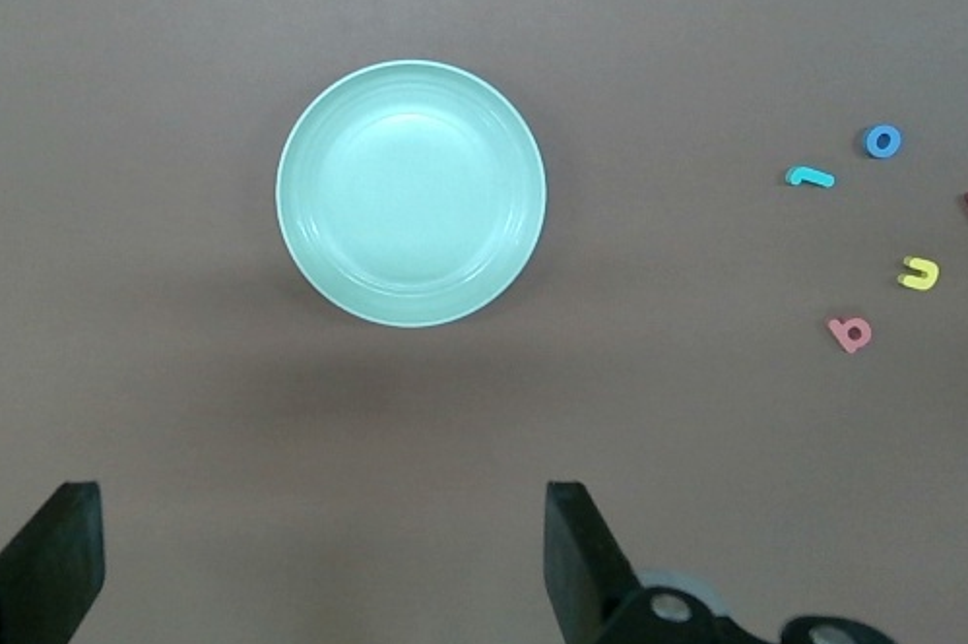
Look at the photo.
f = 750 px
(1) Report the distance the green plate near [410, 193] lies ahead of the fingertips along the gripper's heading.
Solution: Roughly 16.2 in.
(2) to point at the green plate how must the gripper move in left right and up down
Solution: 1.5 in to the right and 1.7 in up.
